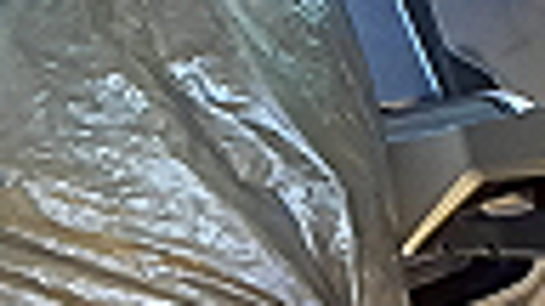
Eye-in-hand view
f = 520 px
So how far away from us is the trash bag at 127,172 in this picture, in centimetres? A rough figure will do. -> 13 centimetres
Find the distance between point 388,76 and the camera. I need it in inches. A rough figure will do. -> 20 inches
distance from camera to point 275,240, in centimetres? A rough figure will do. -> 13 centimetres
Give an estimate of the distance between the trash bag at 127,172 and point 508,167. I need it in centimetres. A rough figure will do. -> 19 centimetres
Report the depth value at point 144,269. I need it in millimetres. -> 121 millimetres
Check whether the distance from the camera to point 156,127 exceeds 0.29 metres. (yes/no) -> no
